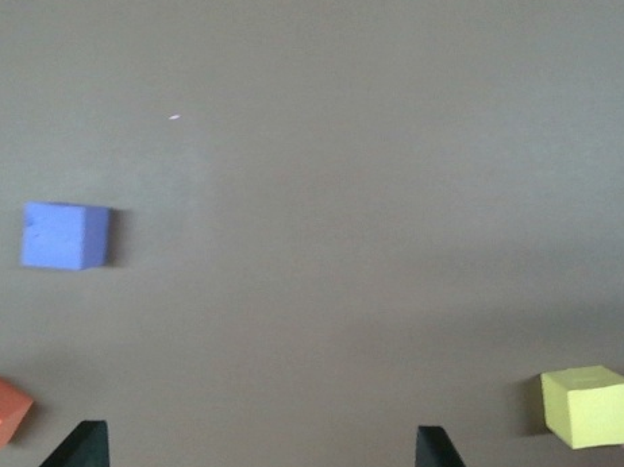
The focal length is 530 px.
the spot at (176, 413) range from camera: 56.0 centimeters
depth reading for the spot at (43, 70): 54.7 centimeters
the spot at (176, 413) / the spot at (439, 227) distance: 34.8 centimeters
